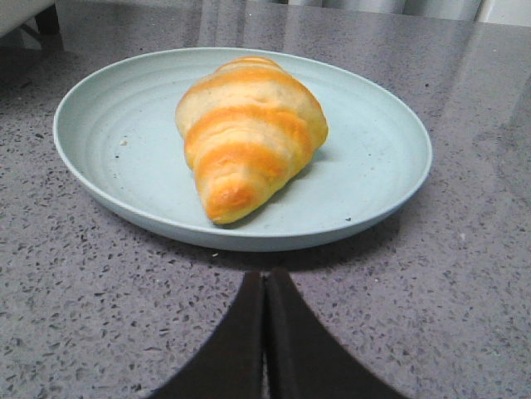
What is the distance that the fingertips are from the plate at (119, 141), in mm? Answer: approx 157 millimetres
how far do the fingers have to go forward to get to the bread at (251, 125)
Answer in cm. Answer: About 9 centimetres along the axis.
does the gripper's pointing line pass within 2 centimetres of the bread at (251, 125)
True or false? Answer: False
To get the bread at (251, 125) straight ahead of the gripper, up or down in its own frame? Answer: It's up in the gripper's frame.
